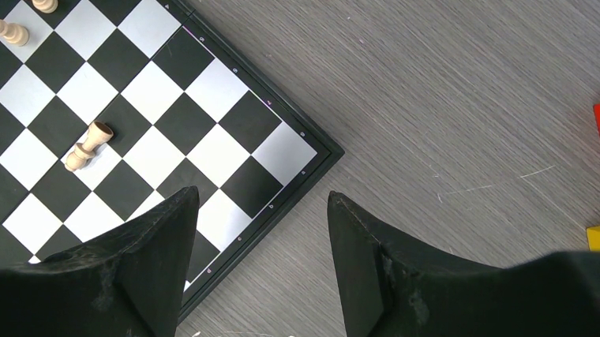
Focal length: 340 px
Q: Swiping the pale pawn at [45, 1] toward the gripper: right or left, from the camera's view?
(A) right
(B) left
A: A
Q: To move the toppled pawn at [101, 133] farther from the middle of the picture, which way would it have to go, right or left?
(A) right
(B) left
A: B
